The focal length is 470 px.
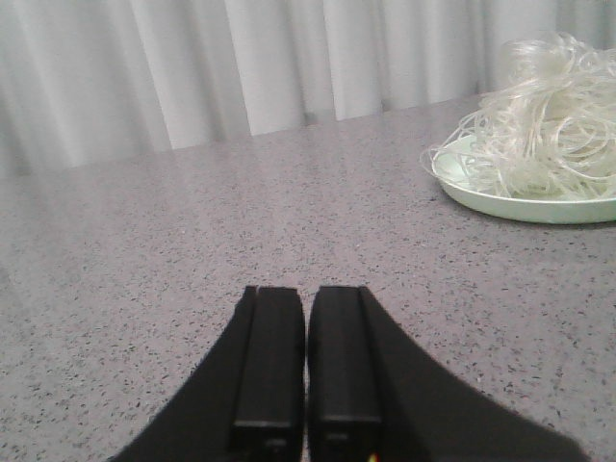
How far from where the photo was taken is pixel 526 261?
0.278 m

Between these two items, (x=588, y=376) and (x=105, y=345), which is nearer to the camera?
(x=588, y=376)

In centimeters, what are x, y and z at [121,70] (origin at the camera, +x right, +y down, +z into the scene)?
(-27.5, -20.4, 69.8)

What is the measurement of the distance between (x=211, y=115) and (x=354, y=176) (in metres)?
0.346

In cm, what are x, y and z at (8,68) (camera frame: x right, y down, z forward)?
(-42.4, -19.9, 67.0)

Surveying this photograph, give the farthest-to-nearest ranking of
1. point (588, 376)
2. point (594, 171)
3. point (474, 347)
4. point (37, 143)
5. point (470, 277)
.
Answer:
1. point (37, 143)
2. point (594, 171)
3. point (470, 277)
4. point (474, 347)
5. point (588, 376)

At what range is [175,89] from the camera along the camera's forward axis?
0.683 m

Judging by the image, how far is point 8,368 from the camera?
0.893 ft

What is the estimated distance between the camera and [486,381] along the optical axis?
20.1 centimetres

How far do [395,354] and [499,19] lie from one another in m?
0.703

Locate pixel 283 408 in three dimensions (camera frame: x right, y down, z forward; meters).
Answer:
(-0.004, 0.031, 0.074)

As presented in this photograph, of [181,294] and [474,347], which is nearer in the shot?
[474,347]

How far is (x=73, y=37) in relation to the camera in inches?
25.97

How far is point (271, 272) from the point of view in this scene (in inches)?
12.53

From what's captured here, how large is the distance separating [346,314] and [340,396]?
2.6cm

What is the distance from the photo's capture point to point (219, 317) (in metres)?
0.280

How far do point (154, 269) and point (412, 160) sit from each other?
0.270 m

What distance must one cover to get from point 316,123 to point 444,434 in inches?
27.68

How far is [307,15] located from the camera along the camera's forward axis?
67.4 cm

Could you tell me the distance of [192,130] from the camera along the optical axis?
2.334 ft

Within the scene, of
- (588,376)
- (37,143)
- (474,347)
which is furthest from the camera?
(37,143)

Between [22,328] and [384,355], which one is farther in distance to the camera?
[22,328]

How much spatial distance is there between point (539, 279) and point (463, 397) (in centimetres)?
21.5
